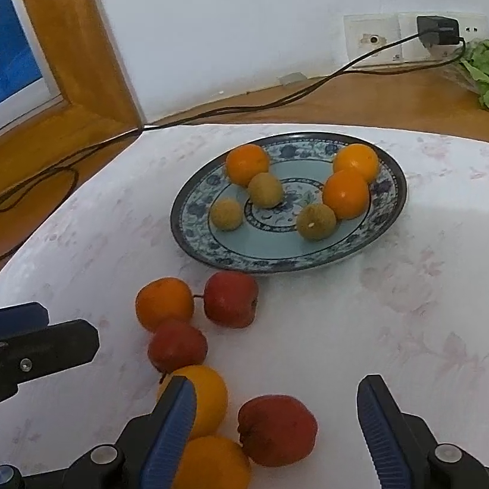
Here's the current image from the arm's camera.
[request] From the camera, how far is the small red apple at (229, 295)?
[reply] Around 196 mm
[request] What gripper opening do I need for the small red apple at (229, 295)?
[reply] Around 30 mm
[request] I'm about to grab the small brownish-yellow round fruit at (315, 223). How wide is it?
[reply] Around 25 mm
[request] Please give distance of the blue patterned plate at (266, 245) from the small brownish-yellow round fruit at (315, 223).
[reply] Around 39 mm
